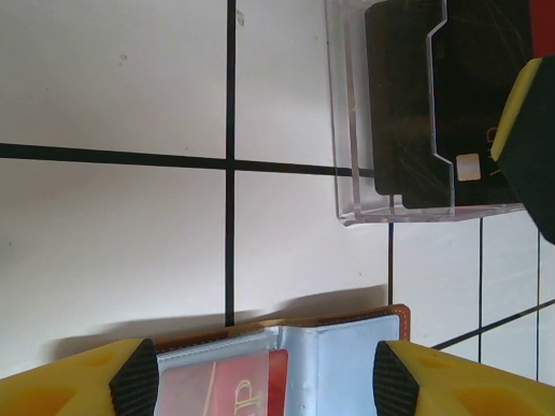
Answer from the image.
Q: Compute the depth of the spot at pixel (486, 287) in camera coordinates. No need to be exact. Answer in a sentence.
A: The spot at pixel (486, 287) sits 29 cm from the camera.
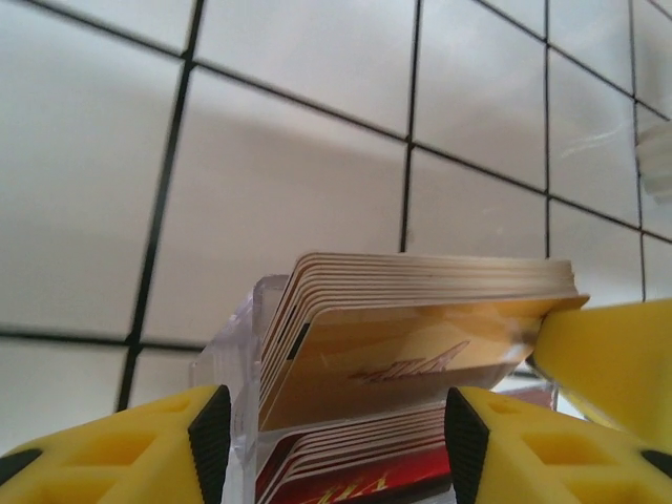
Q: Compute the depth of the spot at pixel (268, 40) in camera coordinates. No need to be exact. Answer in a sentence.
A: The spot at pixel (268, 40) sits 16 cm from the camera.
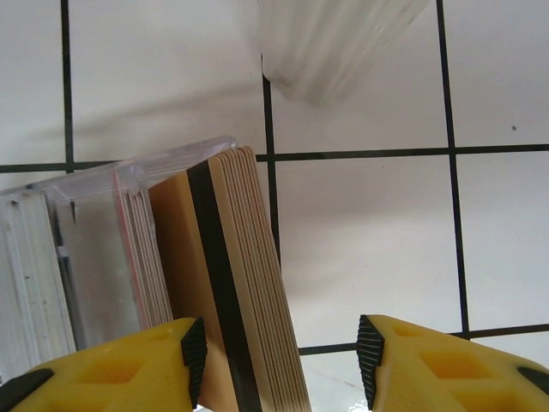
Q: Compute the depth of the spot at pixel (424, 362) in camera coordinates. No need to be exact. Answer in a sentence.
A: The spot at pixel (424, 362) sits 7 cm from the camera.
